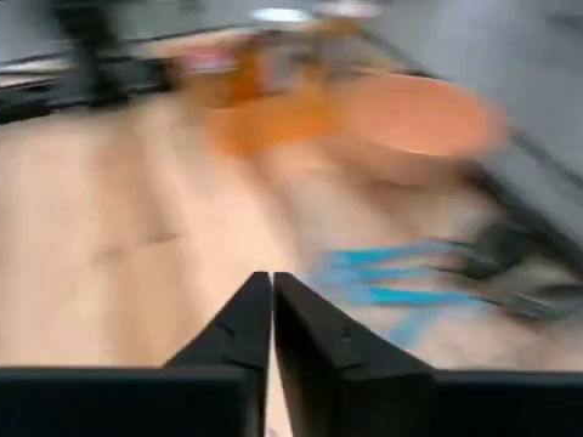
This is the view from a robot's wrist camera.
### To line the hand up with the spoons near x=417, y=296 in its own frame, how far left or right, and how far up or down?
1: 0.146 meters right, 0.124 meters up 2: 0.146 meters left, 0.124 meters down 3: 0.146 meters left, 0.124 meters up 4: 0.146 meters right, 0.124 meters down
4

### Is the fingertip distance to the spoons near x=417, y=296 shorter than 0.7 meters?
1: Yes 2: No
1

